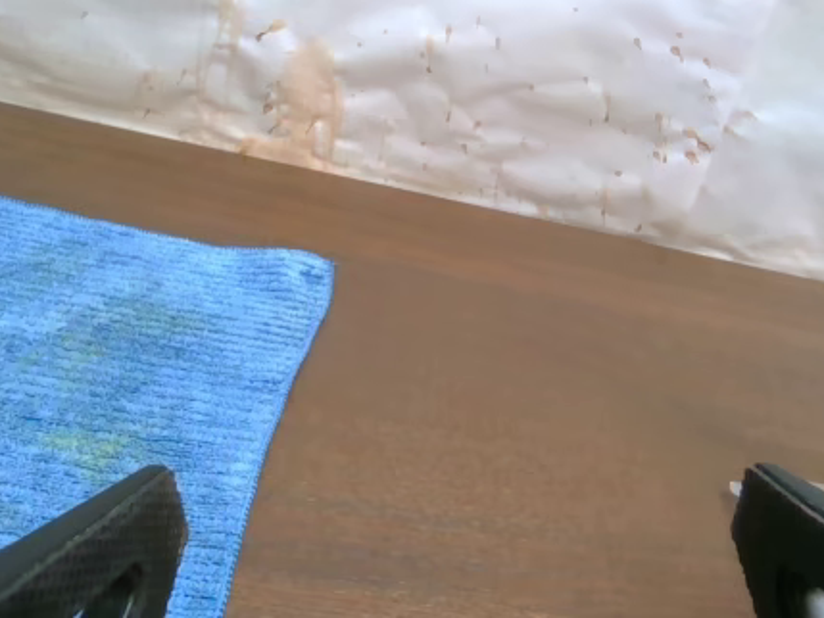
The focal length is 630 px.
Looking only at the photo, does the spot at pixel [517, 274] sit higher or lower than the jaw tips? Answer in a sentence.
The spot at pixel [517, 274] is higher in the photo.
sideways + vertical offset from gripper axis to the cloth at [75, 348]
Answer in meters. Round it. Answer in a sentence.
The sideways and vertical offset from the gripper's axis to the cloth at [75, 348] is 0.21 metres to the left and 0.11 metres down.
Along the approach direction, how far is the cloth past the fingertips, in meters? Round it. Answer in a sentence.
The along-axis distance from the fingertips to the cloth works out to 0.19 metres.
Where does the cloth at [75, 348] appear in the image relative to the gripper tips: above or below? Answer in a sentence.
The cloth at [75, 348] appears above the gripper tips in the image.
